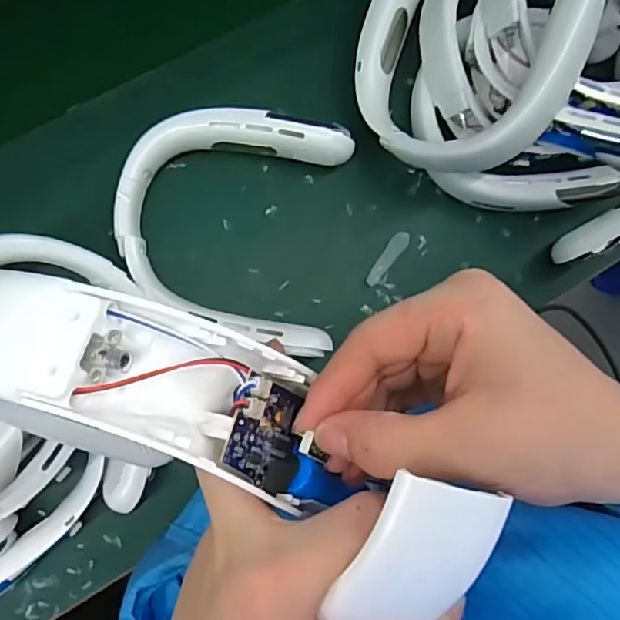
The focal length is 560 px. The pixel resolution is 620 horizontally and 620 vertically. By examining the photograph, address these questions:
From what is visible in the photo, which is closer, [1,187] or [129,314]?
[129,314]

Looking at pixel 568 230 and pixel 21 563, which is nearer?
pixel 21 563

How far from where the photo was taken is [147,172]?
0.501m

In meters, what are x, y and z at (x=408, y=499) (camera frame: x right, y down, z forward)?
(0.029, 0.055, 0.163)

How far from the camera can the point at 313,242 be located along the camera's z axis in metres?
0.549

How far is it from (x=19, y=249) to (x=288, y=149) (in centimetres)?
23.8

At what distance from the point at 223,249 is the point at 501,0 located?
1.039 feet

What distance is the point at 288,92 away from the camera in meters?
0.557

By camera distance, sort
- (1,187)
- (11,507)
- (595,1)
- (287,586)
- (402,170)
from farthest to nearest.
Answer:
(402,170) > (1,187) > (595,1) > (11,507) > (287,586)

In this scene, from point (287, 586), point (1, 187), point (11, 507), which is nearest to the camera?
point (287, 586)

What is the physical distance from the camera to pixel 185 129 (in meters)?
0.491

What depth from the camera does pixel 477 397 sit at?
17.6 centimetres

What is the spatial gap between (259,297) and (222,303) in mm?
35

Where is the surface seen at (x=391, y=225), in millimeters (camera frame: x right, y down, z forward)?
(81, -84, 564)

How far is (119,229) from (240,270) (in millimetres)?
117

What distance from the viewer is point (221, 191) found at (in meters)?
0.534

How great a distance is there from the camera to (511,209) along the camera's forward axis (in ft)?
1.845

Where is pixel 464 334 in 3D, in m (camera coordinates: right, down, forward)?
(0.049, 0.008, 0.180)

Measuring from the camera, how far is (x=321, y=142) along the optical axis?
0.506 m

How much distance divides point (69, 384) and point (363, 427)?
0.299 feet

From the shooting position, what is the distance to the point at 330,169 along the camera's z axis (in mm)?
551

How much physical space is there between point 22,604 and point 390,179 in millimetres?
515

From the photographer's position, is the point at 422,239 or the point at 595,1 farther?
the point at 422,239
